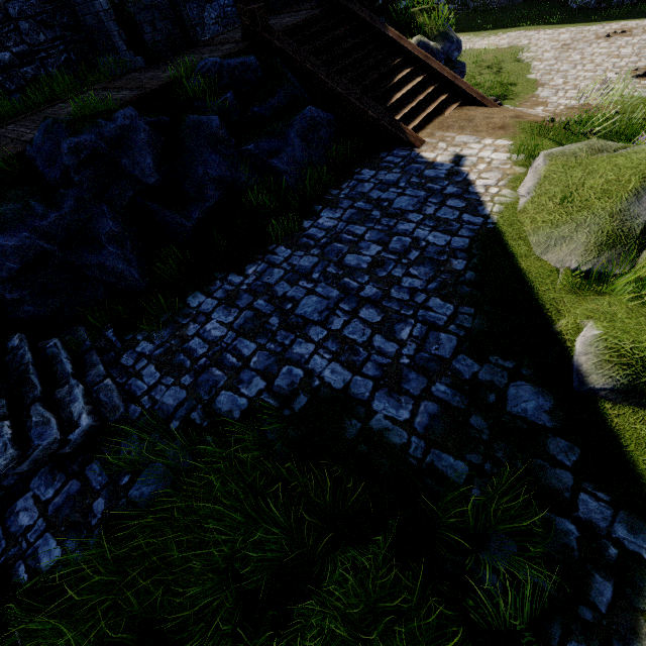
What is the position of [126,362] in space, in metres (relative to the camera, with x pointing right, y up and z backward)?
(-2.76, -0.56, -4.55)

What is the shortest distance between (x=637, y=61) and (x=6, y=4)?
20.3 meters

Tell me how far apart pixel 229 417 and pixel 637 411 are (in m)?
3.99

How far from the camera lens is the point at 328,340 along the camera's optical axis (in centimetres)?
412

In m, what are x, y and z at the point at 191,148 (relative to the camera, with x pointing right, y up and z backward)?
(-2.24, 2.96, -5.50)

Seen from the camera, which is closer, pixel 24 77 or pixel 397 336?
pixel 397 336

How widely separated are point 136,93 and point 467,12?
28.9 meters

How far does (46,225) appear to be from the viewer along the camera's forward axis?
14.4 feet

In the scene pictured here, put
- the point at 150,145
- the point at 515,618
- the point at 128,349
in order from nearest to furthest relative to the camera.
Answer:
the point at 515,618, the point at 128,349, the point at 150,145

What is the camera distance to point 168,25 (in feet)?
26.8

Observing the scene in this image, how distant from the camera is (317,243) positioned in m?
5.47

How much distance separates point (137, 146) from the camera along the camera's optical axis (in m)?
4.98

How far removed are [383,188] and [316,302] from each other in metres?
3.06

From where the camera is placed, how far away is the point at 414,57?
8.46 metres

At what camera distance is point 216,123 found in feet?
18.3

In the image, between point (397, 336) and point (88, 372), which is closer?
point (397, 336)

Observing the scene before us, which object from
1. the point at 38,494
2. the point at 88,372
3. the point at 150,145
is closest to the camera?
the point at 38,494

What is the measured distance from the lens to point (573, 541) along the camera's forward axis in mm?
2439

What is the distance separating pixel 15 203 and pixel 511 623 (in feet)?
22.6

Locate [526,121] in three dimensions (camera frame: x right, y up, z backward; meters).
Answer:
(4.73, 4.68, -7.51)

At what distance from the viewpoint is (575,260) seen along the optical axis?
402 cm

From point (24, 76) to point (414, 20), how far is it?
36.2ft

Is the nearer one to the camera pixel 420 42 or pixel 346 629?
pixel 346 629
